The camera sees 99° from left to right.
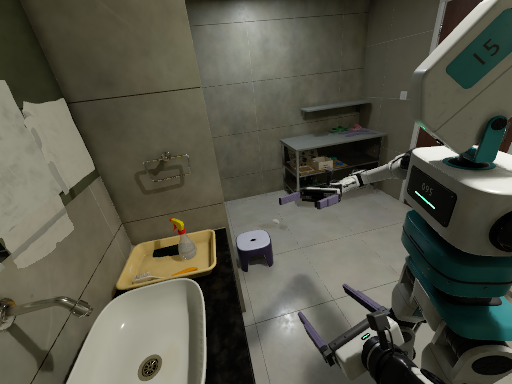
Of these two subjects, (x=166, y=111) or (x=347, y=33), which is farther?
(x=347, y=33)

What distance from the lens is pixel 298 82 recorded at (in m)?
2.86

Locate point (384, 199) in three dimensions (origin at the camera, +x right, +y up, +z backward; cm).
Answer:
(169.0, -9.9, -290.2)

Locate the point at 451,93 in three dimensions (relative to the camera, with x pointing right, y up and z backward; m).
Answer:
(0.423, 0.213, -0.478)

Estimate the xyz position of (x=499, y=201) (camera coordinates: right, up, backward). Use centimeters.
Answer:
(48.5, -1.9, -44.0)

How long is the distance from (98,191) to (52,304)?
24.50 inches

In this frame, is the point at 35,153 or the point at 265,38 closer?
the point at 35,153

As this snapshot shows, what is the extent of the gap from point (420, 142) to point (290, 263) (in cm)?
192.3

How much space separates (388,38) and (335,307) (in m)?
2.91

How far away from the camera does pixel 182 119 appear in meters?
1.03

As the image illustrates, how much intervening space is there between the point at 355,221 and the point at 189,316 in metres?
2.24

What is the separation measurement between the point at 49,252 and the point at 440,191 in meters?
1.11

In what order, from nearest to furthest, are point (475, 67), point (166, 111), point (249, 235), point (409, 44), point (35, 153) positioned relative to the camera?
point (475, 67) → point (35, 153) → point (166, 111) → point (249, 235) → point (409, 44)

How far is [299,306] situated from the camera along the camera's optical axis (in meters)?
1.68

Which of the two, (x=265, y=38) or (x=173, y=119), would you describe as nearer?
(x=173, y=119)

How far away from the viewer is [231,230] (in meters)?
2.66

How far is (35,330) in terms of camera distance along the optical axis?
0.58 metres

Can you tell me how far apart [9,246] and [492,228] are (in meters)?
1.11

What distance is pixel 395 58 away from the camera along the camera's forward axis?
2.49 m

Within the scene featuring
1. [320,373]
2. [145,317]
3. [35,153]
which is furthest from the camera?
[320,373]

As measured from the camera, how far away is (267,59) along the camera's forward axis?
8.745 feet

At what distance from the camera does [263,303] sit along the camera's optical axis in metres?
1.74

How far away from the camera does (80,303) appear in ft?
1.76
